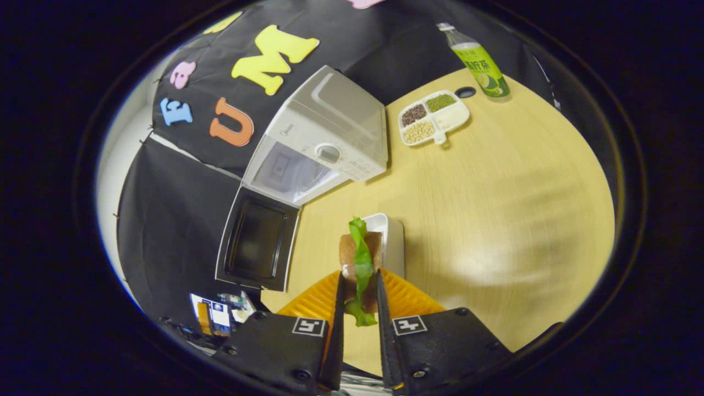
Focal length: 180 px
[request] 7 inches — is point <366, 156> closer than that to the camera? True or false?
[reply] False
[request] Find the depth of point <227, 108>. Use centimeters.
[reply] 54.0 centimeters, roughly.
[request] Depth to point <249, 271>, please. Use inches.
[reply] Its depth is about 17.6 inches.
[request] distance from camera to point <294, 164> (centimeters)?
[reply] Maybe 67.1 centimeters.
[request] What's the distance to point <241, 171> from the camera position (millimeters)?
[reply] 972 millimeters or so.
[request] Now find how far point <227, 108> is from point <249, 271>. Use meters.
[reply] About 0.788 meters.
